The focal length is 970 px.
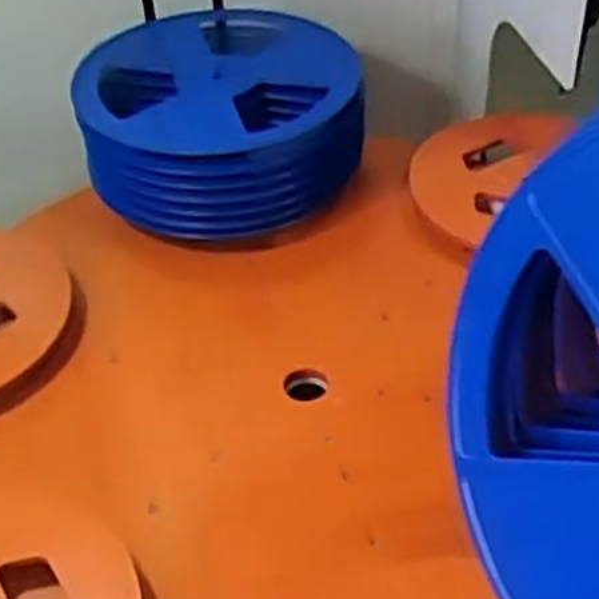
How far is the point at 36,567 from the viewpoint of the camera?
79.2cm

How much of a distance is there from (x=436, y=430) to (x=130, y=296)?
371 mm

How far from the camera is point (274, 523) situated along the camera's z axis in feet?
2.727

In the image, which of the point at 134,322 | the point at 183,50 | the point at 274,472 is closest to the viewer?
the point at 274,472

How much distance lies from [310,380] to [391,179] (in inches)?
14.87

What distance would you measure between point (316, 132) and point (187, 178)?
0.148 metres

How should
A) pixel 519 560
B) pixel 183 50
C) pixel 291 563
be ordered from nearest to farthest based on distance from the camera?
1. pixel 519 560
2. pixel 291 563
3. pixel 183 50

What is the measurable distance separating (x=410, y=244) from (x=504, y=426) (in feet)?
1.878

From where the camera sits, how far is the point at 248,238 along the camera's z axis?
1.135 meters

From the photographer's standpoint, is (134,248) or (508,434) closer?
(508,434)

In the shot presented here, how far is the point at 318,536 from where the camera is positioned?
0.817m

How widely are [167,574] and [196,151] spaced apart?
445mm

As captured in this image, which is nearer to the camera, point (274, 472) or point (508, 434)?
point (508, 434)

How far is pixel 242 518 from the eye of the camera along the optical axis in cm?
83.7

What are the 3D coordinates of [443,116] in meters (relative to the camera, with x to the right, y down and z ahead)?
(0.263, -0.332, 1.792)

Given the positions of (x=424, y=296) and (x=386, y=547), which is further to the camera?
(x=424, y=296)

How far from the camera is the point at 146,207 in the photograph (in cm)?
108.0

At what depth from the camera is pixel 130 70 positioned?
1132 mm

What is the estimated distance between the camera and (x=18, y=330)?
1.016 metres

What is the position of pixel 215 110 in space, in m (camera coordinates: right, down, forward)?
(-0.089, -0.203, 1.078)

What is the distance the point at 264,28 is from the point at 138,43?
15.4 cm

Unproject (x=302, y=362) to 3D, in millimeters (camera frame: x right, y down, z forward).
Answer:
(3, 64, 994)

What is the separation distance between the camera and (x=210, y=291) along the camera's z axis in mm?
1087
